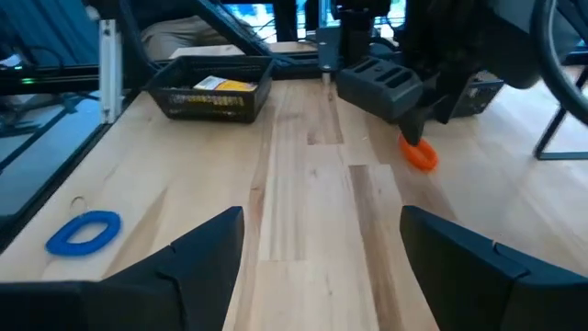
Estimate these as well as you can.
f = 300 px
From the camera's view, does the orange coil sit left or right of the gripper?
right

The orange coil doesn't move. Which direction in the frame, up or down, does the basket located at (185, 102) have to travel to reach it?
down

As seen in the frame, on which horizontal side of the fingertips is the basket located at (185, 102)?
left

